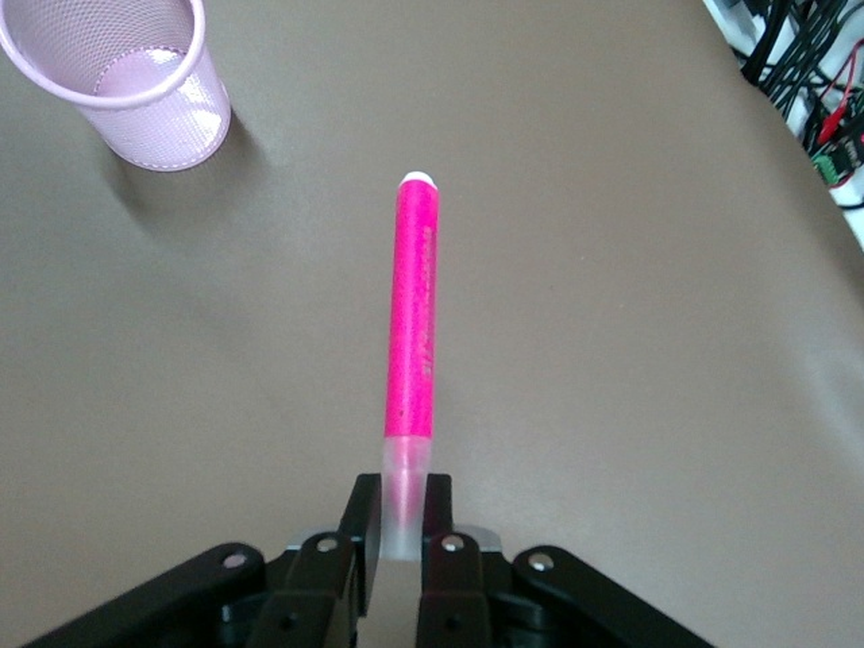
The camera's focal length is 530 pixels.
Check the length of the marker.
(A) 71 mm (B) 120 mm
B
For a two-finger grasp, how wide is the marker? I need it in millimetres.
13 mm
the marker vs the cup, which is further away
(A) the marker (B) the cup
B
